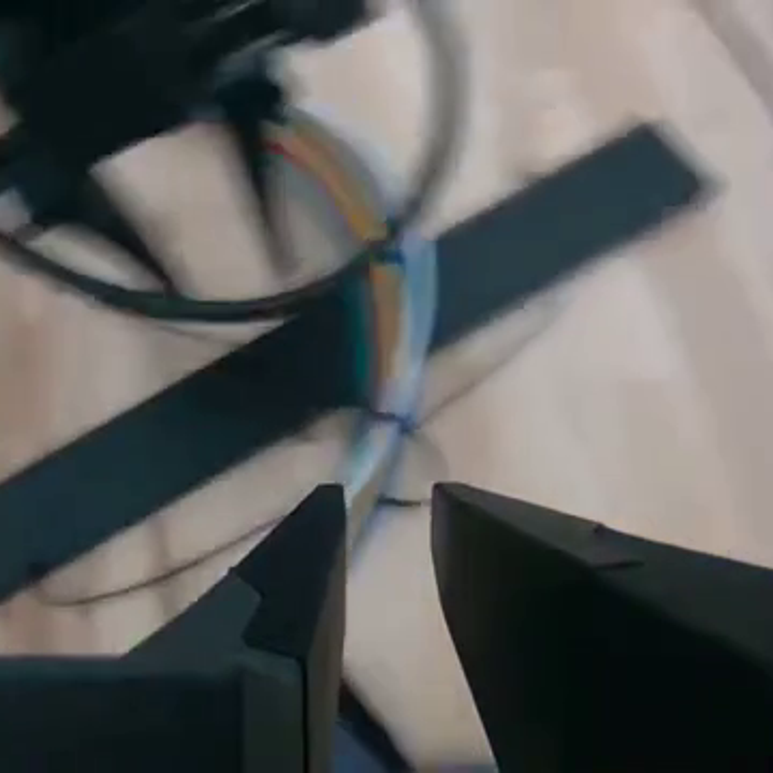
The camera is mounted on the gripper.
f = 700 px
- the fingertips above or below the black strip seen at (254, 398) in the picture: below
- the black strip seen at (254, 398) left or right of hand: left
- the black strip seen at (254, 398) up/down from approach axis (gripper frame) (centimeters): down 6
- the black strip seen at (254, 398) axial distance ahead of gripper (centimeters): 21
